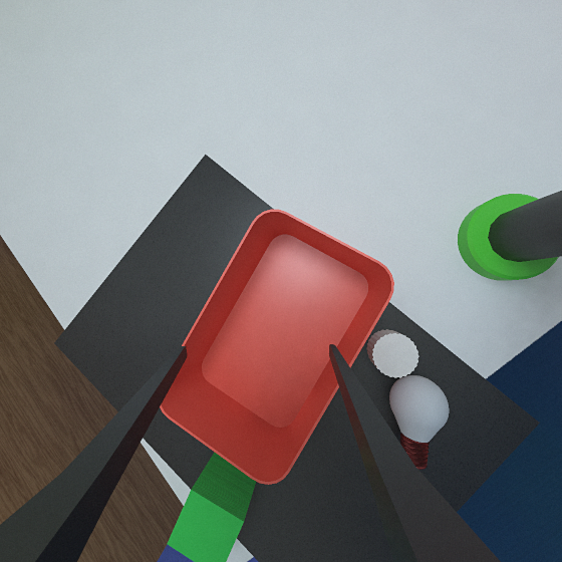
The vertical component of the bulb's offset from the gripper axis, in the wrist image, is 11.7 cm down.
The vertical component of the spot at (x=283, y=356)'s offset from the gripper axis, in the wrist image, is 10.5 cm down.
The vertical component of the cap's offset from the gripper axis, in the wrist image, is 7.9 cm down.
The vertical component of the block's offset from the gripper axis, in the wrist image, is 21.6 cm down.
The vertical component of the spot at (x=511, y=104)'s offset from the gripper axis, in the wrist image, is 17.3 cm up.
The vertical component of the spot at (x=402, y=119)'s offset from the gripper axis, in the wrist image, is 16.2 cm up.
